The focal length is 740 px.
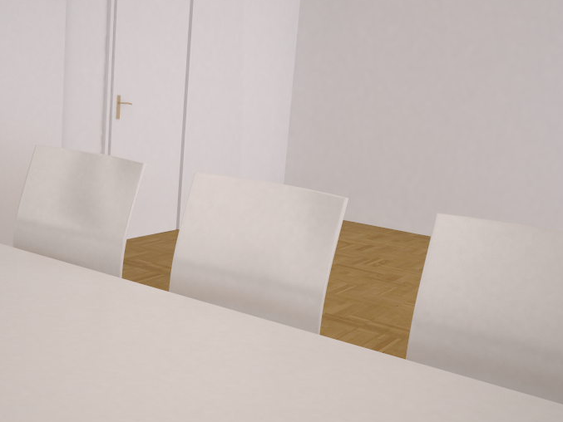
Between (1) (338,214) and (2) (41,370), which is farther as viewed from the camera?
(1) (338,214)

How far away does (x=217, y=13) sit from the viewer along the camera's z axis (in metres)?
5.73

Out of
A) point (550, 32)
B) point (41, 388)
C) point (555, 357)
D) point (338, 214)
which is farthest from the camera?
point (550, 32)

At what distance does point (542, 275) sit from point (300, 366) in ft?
2.11

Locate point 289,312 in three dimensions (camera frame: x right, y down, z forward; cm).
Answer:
(2, 26, 186)

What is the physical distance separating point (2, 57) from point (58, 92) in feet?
1.43

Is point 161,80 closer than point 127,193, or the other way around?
point 127,193

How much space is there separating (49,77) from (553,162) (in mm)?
3785

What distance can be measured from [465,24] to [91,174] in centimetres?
448

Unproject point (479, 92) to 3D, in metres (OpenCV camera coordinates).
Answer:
(1.59, -0.95, 6.00)

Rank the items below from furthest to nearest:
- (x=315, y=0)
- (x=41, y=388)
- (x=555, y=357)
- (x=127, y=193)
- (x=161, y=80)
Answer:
(x=315, y=0) > (x=161, y=80) > (x=127, y=193) > (x=555, y=357) > (x=41, y=388)

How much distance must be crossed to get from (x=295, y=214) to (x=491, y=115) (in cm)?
445

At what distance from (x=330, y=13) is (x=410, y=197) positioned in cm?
179

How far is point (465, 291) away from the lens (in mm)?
1655

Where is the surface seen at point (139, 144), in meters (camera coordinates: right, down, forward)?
(-1.00, -0.47, 5.17)

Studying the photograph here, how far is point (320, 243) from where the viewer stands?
6.02 feet

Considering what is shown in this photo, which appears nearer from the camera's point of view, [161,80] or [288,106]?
[161,80]

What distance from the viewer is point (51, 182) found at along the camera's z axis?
2.34 metres

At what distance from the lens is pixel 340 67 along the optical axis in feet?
21.7

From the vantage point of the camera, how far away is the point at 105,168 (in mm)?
2263

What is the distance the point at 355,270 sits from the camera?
4.93 m

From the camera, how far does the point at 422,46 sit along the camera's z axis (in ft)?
20.4

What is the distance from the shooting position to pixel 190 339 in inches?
52.4
